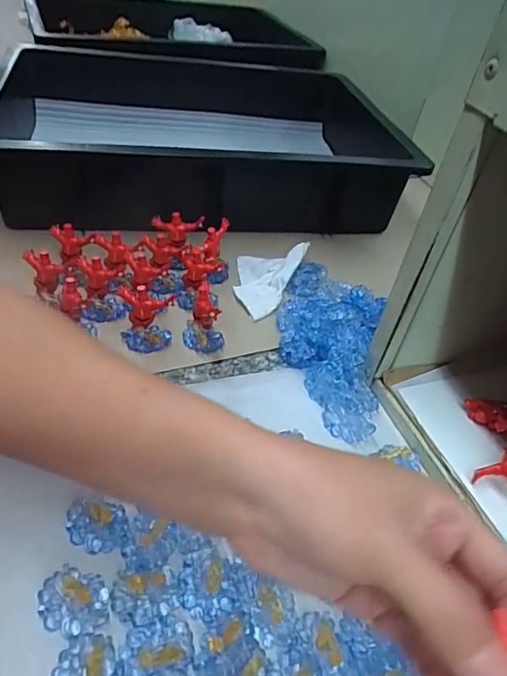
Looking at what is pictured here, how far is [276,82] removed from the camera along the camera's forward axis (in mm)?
677

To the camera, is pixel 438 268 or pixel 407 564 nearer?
pixel 407 564

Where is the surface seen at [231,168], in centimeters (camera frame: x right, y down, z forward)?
(-2.1, -16.4, 47.4)

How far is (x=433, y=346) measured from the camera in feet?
1.24

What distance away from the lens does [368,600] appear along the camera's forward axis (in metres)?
0.20

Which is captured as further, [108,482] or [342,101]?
[342,101]

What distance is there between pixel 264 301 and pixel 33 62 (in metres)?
0.52

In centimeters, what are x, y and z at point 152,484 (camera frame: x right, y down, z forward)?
(-4.3, 6.2, 20.7)

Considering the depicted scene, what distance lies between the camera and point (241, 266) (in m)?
0.49

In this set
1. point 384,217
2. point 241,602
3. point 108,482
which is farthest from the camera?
point 384,217

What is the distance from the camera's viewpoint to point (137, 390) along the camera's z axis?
21.8 centimetres

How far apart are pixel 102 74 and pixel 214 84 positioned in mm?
170

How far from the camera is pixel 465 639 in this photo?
0.495ft

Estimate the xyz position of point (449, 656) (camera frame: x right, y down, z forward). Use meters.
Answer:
(0.060, 0.098, 0.151)

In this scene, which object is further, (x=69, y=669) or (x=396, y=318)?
(x=396, y=318)

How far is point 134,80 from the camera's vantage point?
70.3 centimetres

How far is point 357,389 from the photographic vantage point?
387 millimetres

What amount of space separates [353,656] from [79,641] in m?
0.14

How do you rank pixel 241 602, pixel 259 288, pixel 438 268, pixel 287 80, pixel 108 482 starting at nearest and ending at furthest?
pixel 108 482
pixel 241 602
pixel 438 268
pixel 259 288
pixel 287 80

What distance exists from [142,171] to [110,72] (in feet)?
1.03

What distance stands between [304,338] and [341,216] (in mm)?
195

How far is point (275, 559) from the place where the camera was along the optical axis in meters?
0.18

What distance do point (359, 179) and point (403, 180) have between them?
48 mm
